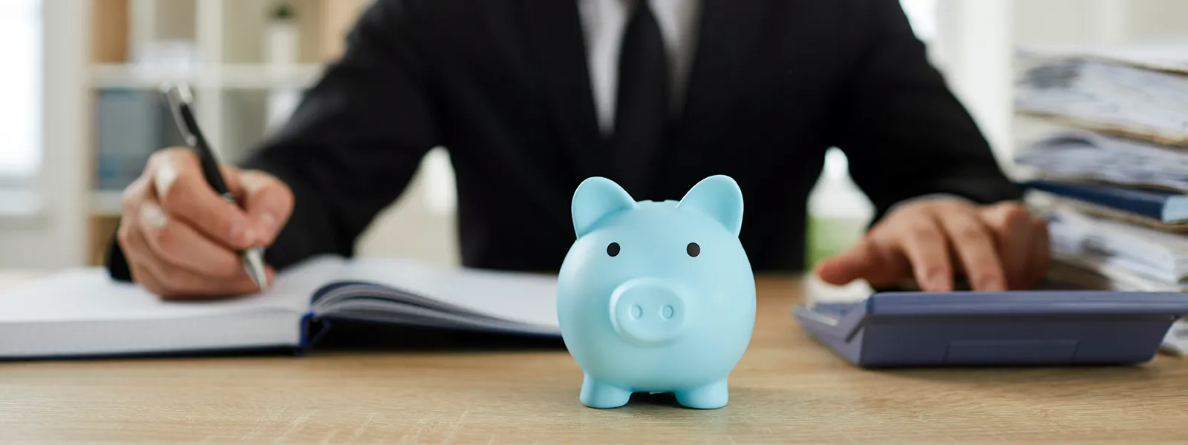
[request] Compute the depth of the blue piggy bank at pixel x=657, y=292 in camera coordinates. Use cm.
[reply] 48.7 cm
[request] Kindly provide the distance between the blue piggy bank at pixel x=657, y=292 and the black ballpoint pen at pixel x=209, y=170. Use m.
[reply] 0.353 m
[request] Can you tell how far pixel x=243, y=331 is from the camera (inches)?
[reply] 25.5 in
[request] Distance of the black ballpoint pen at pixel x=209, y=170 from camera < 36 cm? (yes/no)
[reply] No
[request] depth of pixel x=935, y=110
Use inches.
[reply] 42.5 in
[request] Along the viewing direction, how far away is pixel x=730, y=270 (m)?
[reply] 0.503 m
